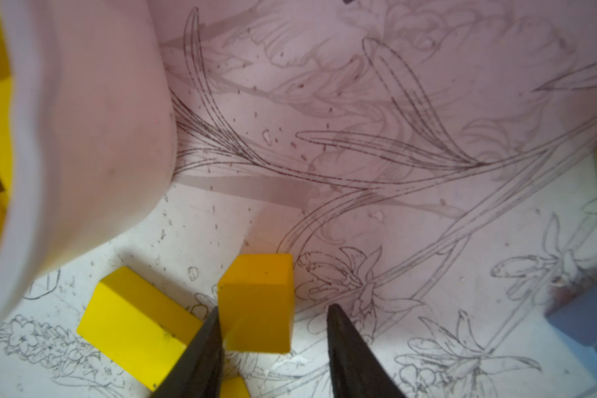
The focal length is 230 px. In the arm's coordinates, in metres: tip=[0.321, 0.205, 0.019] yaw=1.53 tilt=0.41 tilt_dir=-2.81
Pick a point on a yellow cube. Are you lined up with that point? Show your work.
Yellow cube: pixel (254, 296)
Going straight down, the gripper lands at: (276, 319)
Error right in the picture: about -0.006 m
Error up in the picture: about 0.017 m
Picture right, in the arm's axes = (cos(yaw), sin(yaw)) = (cos(1.53), sin(1.53)) = (0.041, 0.999)
Picture up, in the arm's axes = (-sin(yaw), cos(yaw)) = (-0.999, 0.041)
Move = error right * picture right + error up * picture up = -0.006 * (0.041, 0.999) + 0.017 * (-0.999, 0.041) = (-0.017, -0.005) m
Goal = tip + move = (0.321, 0.205) + (-0.017, -0.005) = (0.304, 0.200) m
Length of the move = sqrt((-0.017)^2 + (-0.005)^2) = 0.018 m
Lined up (within 0.02 m)? 0.018 < 0.02, so yes
